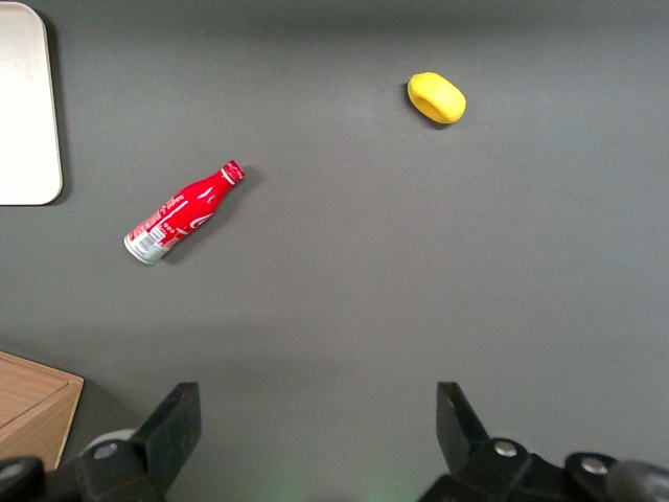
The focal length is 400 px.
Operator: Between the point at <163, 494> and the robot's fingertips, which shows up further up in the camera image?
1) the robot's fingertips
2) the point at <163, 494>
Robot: 1
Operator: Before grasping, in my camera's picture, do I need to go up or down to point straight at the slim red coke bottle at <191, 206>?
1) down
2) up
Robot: 2
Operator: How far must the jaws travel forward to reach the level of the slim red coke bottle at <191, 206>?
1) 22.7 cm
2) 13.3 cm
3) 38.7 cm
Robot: 3
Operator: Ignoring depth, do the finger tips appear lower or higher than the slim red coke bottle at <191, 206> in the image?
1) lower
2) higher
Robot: 1
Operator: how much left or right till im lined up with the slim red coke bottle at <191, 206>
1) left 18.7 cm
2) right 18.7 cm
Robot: 1
